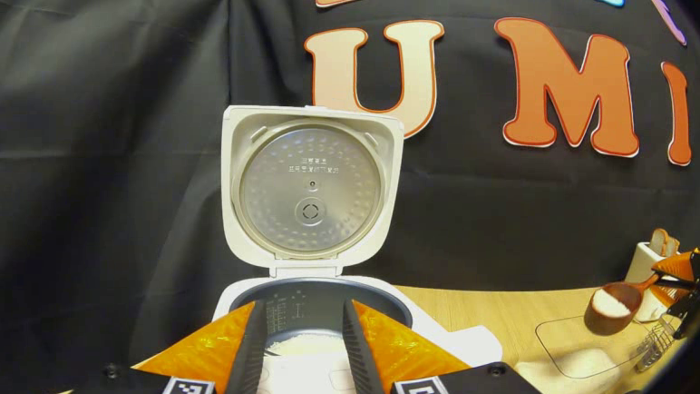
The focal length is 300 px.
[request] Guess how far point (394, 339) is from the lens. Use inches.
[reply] 4.3 inches.
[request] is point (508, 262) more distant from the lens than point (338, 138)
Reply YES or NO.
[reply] YES.
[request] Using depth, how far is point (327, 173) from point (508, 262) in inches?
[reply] 20.2 inches.
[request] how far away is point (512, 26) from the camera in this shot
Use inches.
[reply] 17.7 inches.
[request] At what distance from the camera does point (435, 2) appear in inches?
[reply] 20.1 inches.
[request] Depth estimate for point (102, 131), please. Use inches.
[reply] 17.7 inches.
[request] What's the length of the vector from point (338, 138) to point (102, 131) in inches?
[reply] 21.0 inches.
